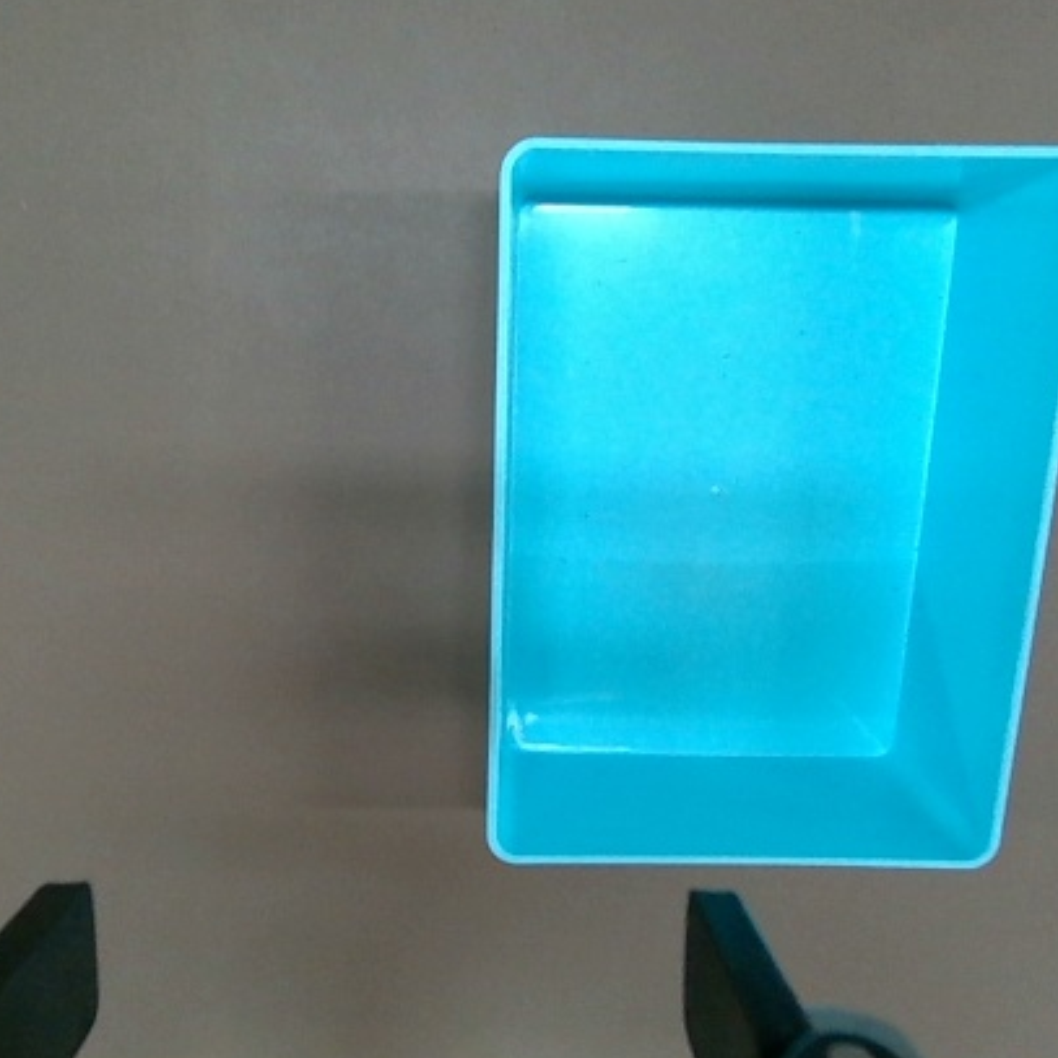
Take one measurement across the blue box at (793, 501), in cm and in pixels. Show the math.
Physical span ≈ 31.6 cm
Opposite edges: (787, 861), (800, 146)
Span in the image = √((800 - 787)² + (861 - 146)²) = 715 px
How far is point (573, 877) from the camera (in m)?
0.58
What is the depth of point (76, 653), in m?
0.55
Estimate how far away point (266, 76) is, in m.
0.48
